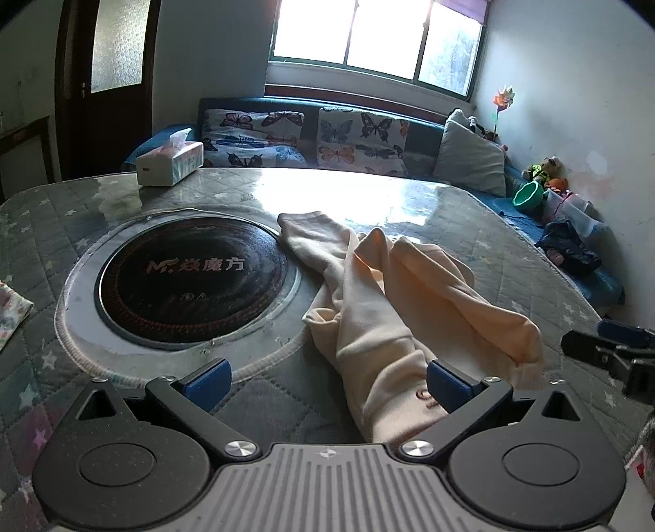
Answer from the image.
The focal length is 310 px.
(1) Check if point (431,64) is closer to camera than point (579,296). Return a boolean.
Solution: False
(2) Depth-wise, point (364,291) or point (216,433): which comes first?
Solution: Point (216,433).
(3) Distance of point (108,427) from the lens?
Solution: ~5.6 cm.
